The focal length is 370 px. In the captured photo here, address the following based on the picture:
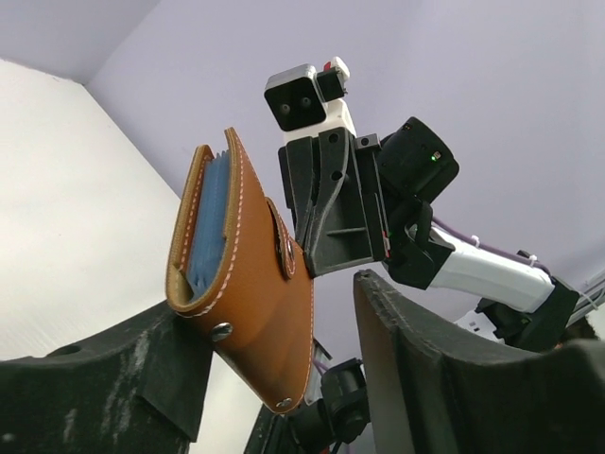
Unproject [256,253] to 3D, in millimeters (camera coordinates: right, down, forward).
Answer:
(-16, 7, 124)

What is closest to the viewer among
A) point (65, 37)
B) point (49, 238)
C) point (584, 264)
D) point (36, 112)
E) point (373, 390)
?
point (373, 390)

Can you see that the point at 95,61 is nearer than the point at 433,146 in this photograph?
No

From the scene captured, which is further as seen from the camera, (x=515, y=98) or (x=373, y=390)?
(x=515, y=98)

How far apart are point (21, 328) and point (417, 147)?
0.40m

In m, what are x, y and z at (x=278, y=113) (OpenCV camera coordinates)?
(-0.022, -0.096, 0.301)

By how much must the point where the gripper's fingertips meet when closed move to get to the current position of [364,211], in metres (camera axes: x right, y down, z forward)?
(0.049, -0.033, 0.120)

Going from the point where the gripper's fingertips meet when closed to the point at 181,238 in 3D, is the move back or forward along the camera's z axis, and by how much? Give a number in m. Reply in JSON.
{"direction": "back", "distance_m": 0.036}

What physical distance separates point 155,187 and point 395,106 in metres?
0.51

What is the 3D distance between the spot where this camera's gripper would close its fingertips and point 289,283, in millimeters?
18

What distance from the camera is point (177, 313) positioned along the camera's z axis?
0.10 m

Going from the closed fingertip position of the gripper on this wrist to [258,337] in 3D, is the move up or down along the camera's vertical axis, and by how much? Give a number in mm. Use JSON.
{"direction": "down", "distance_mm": 18}

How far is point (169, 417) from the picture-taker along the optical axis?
0.09 m

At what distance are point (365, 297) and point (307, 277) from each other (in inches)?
3.22

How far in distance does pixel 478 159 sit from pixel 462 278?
410 millimetres

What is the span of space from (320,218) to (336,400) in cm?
37.6

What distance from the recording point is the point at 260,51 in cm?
76.7

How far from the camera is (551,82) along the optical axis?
2.297 ft

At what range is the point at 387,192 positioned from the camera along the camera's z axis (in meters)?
0.35

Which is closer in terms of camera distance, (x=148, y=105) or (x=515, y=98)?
(x=515, y=98)

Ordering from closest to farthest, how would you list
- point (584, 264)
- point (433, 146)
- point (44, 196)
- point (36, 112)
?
point (433, 146)
point (44, 196)
point (36, 112)
point (584, 264)

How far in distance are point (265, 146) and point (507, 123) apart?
1.615 ft

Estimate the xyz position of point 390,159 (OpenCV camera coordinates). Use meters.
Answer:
(0.080, -0.067, 0.344)

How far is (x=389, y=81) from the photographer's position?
741 mm

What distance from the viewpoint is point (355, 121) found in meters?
0.76

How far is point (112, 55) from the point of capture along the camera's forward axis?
0.80 metres

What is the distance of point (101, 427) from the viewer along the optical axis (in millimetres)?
62
